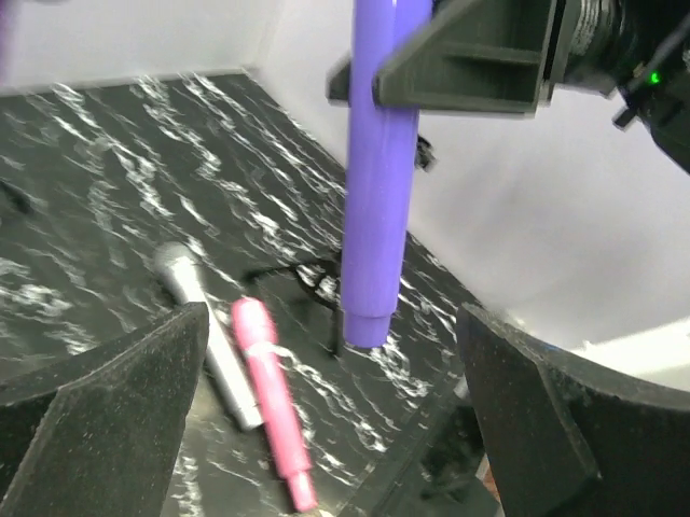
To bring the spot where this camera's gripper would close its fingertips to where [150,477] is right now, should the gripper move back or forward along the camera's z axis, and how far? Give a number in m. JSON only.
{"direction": "back", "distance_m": 0.045}

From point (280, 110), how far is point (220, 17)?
19.5 centimetres

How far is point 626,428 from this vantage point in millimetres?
63

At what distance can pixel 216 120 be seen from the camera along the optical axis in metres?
0.750

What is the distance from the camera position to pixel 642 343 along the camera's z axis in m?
0.418

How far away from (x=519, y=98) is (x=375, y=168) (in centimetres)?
7.4

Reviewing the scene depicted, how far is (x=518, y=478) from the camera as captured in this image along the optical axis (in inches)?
3.92

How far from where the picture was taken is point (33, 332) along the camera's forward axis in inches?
16.40

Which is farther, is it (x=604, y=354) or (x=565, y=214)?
(x=565, y=214)

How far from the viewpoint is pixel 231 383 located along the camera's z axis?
1.475 ft

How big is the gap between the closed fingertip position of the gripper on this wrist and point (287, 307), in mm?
435

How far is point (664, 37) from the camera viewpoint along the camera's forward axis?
24.5 centimetres

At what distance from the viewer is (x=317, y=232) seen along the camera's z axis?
0.695m

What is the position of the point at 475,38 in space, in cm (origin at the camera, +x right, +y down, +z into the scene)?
(5.9, -9.4, 17.7)

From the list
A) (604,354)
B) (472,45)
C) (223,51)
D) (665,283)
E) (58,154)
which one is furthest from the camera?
(223,51)

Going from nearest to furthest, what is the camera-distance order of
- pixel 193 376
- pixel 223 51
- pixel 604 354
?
pixel 193 376 → pixel 604 354 → pixel 223 51

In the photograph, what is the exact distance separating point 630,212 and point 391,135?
1.959 ft

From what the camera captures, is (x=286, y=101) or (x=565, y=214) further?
(x=286, y=101)

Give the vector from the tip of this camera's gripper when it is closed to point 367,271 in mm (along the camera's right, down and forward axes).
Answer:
(17, -13, 59)

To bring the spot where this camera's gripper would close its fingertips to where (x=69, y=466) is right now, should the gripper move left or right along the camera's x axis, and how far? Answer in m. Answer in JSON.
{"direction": "left", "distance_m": 0.044}

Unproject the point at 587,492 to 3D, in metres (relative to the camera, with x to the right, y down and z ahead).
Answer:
(0.044, 0.041, 0.074)

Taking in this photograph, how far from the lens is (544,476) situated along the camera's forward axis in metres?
0.087

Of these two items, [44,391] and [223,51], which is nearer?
[44,391]

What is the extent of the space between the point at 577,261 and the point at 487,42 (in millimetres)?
615

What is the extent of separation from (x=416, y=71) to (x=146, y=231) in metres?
0.472

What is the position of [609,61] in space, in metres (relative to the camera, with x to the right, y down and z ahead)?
(0.152, -0.112, 0.233)

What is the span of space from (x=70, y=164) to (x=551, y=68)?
581mm
